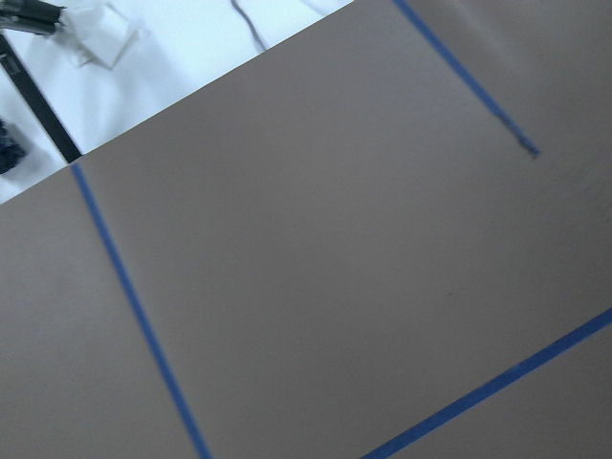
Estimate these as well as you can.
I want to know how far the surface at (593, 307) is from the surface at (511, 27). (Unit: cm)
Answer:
28.5cm.
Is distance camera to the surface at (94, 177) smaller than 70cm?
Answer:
Yes.
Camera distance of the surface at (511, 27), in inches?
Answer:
17.8in.
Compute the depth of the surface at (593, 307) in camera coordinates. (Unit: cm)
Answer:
36.9cm.
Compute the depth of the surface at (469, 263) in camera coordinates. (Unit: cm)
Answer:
39.5cm.
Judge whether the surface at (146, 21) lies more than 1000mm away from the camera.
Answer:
No.
